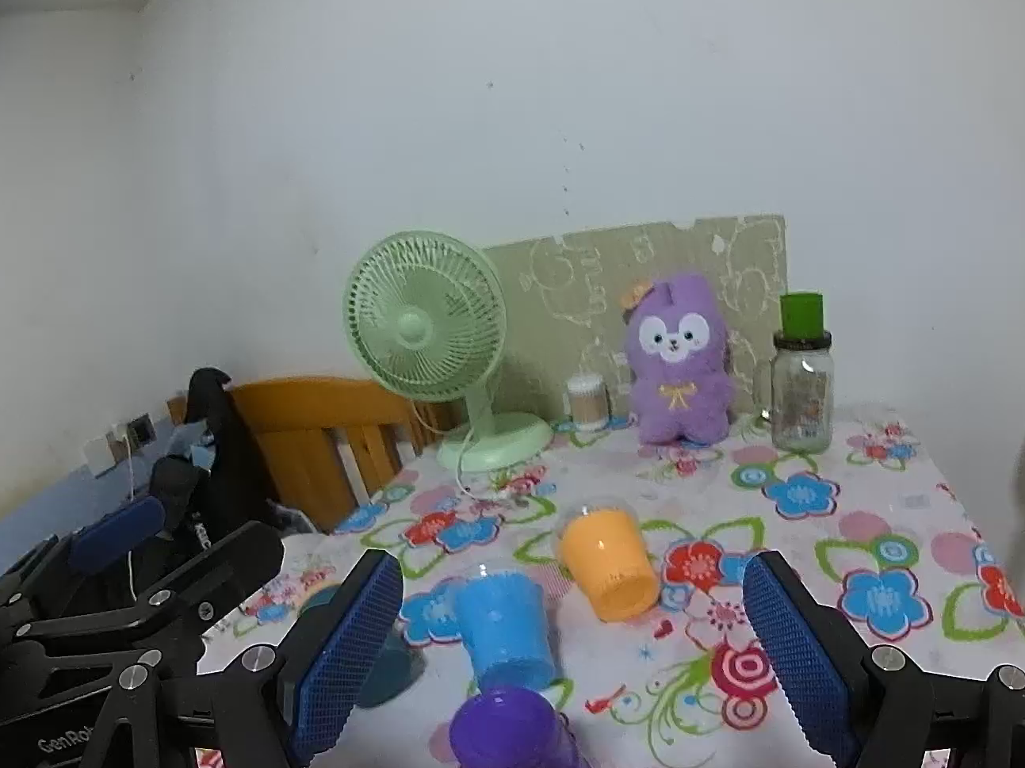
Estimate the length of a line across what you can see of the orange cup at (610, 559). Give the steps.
True span ≈ 6.1 cm
Endpoints: (571, 574), (646, 547)
Span in pixels = √((646 - 571)² + (574 - 547)²) = 80 px
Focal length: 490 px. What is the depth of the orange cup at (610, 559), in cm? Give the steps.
Distance = focal length · true span / span in pixels = 490 · 6.1 / 80 = 37.4 cm
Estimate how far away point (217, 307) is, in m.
0.904
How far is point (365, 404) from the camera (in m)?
0.839
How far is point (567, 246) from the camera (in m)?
0.679
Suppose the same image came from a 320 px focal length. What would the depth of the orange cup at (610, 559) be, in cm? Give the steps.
Distance = focal length · true span / span in pixels = 320 · 6.1 / 80 = 24.4 cm
